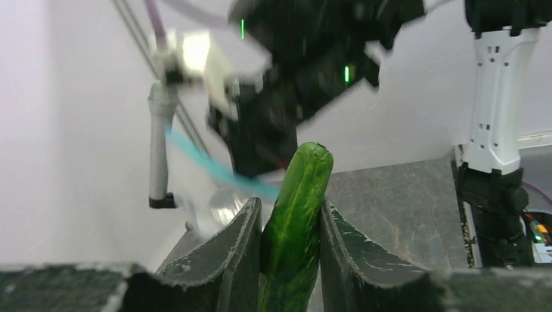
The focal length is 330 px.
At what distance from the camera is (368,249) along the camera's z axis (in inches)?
3.35

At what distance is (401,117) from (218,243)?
0.782 meters

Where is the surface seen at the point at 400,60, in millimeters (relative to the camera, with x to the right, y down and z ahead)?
(281, -217, 725)

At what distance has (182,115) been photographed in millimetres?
1005

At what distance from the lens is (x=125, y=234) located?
0.803m

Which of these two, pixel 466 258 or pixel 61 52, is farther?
pixel 61 52

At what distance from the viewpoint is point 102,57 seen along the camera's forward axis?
828 millimetres

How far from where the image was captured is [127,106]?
86.8 cm

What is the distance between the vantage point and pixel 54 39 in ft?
2.403

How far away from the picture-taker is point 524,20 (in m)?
0.373

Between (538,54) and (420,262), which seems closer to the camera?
(420,262)

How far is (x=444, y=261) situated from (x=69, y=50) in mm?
884

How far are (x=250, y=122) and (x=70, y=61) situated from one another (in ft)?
2.152

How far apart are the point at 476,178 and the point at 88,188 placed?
766mm

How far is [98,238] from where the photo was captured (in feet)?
2.440

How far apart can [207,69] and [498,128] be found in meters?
0.395

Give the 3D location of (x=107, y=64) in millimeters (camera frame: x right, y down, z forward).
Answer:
(-417, -227, 839)

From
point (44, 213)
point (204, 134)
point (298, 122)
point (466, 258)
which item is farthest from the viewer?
point (204, 134)

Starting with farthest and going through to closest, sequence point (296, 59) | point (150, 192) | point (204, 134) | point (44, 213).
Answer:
point (204, 134), point (44, 213), point (150, 192), point (296, 59)

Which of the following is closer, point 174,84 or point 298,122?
point 174,84

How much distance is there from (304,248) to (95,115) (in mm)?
801

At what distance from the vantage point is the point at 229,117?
292mm

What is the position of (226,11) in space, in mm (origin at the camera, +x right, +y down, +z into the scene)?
(-118, -348, 802)
